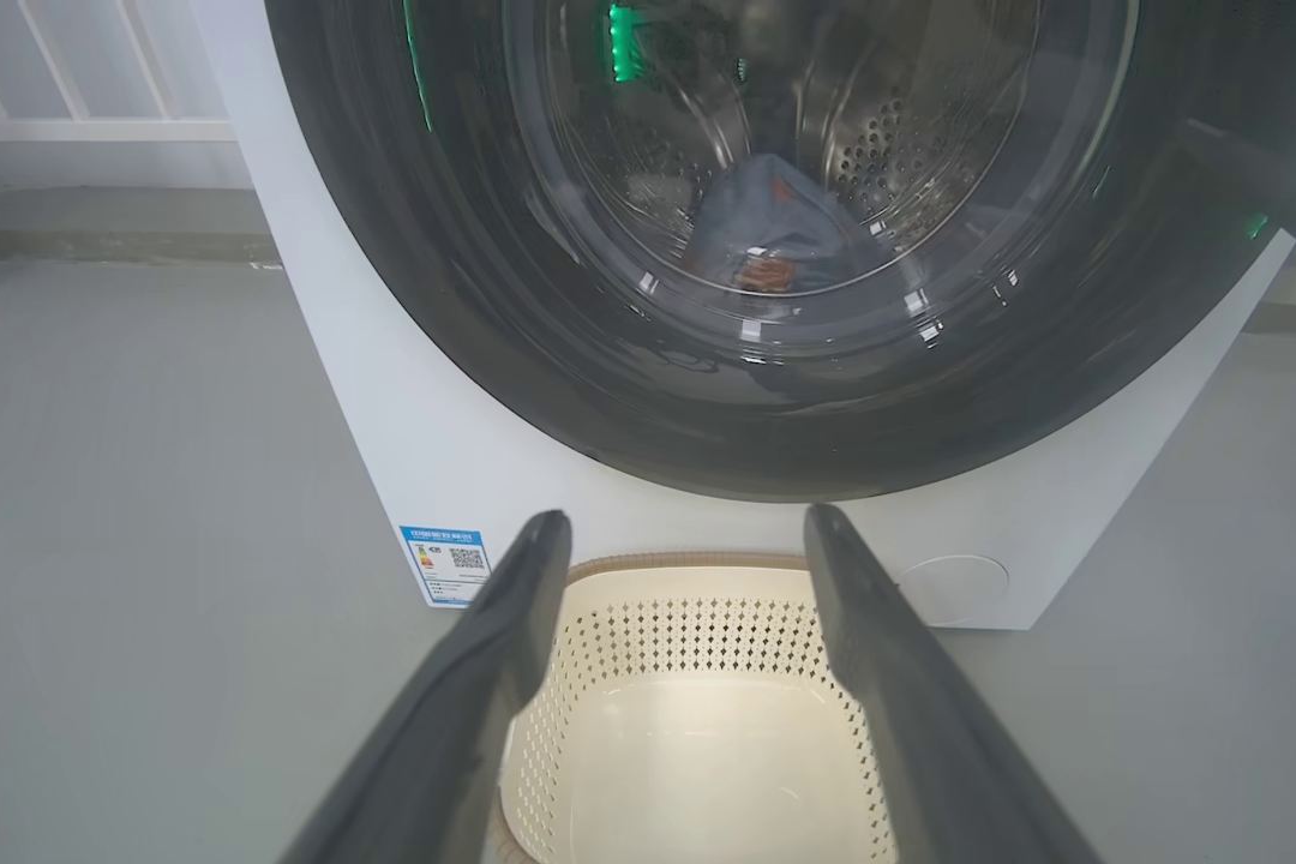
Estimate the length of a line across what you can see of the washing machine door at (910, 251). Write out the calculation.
Real size: about 43.0 cm
Opposite edges: (365, 251), (1258, 251)
Apparent size = 1258 - 365 = 893 px
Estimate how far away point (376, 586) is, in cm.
57.6
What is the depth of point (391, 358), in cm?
37.5
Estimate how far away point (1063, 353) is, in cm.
31.4
